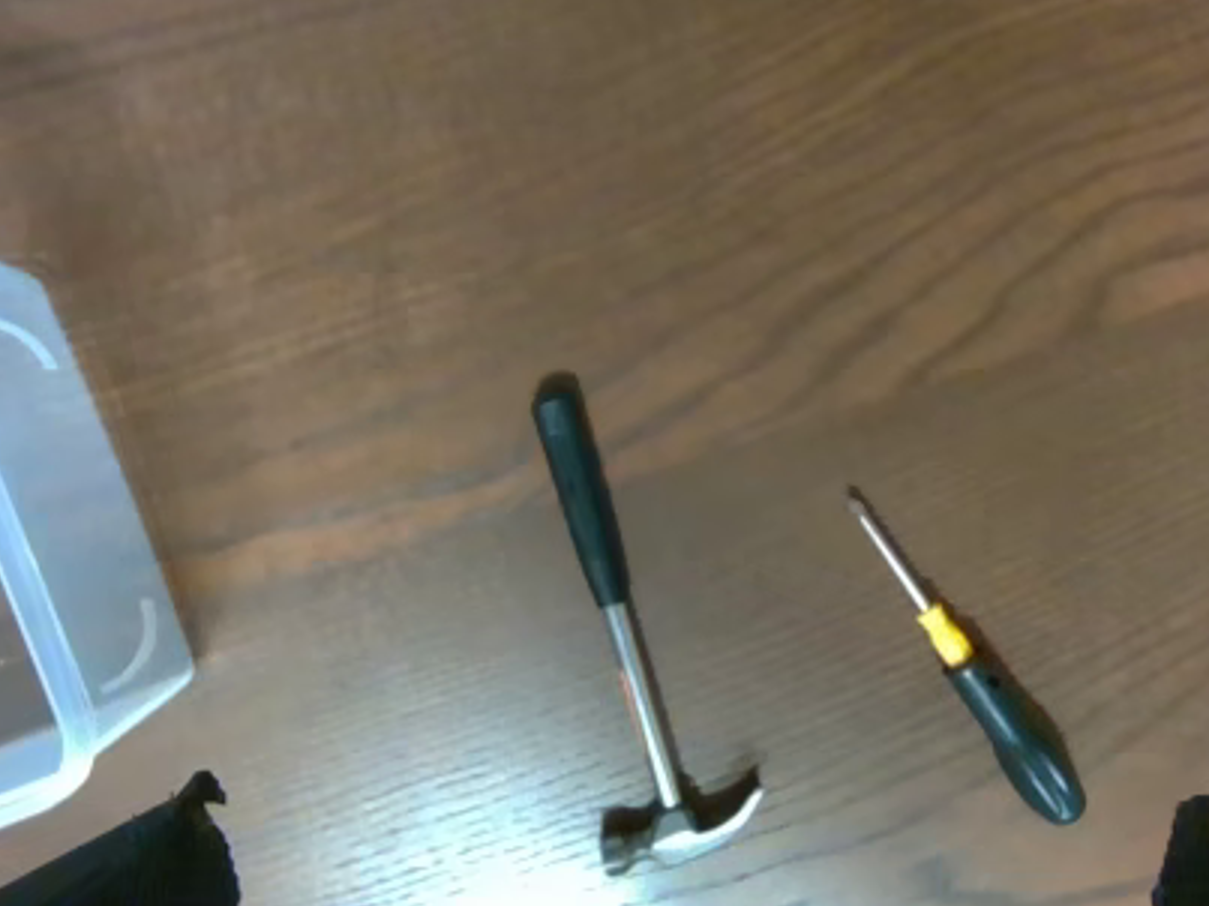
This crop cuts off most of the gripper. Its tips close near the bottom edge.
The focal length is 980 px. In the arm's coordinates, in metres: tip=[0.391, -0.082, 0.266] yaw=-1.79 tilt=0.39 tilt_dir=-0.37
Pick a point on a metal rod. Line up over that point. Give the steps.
Metal rod: at (625, 634)
Spot straight below the gripper: (646, 584)
Gap right in the picture: about -0.008 m
Gap up in the picture: about -0.019 m
Picture right, in the arm's axes = (cos(yaw), sin(yaw)) = (cos(-1.79), sin(-1.79)) = (-0.217, -0.976)
Picture up, in the arm's axes = (-sin(yaw), cos(yaw)) = (0.976, -0.217)
Move = gap right * picture right + gap up * picture up = -0.008 * (-0.217, -0.976) + (-0.019) * (0.976, -0.217) = (-0.017, 0.012) m
Target = tip + move = (0.391, -0.082) + (-0.017, 0.012) = (0.374, -0.070) m
Distance to move = sqrt((-0.017)^2 + 0.012^2) = 0.021 m
Lined up to begin with (within 0.02 m)? 0.021 >= 0.02, so no
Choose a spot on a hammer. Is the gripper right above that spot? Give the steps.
Hammer: at (673, 829)
Spot straight below the gripper: (646, 584)
Gap right in the picture: about 0.011 m
Gap up in the picture: about -0.094 m
Picture right, in the arm's axes = (cos(yaw), sin(yaw)) = (cos(-1.79), sin(-1.79)) = (-0.217, -0.976)
Picture up, in the arm's axes = (-sin(yaw), cos(yaw)) = (0.976, -0.217)
Move = gap right * picture right + gap up * picture up = 0.011 * (-0.217, -0.976) + (-0.094) * (0.976, -0.217) = (-0.094, 0.010) m
Target = tip + move = (0.391, -0.082) + (-0.094, 0.010) = (0.297, -0.072) m
Distance to move = sqrt((-0.094)^2 + 0.010^2) = 0.095 m
Lined up (within 0.02 m)? 0.095 >= 0.02, so no
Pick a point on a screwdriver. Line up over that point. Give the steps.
Screwdriver: at (1033, 760)
Spot straight below the gripper: (646, 584)
Gap right in the picture: about 0.147 m
Gap up in the picture: about -0.066 m
Picture right, in the arm's axes = (cos(yaw), sin(yaw)) = (cos(-1.79), sin(-1.79)) = (-0.217, -0.976)
Picture up, in the arm's axes = (-sin(yaw), cos(yaw)) = (0.976, -0.217)
Move = gap right * picture right + gap up * picture up = 0.147 * (-0.217, -0.976) + (-0.066) * (0.976, -0.217) = (-0.096, -0.129) m
Target = tip + move = (0.391, -0.082) + (-0.096, -0.129) = (0.295, -0.211) m
Distance to move = sqrt((-0.096)^2 + (-0.129)^2) = 0.161 m
Lined up to begin with (within 0.02 m)? 0.161 >= 0.02, so no
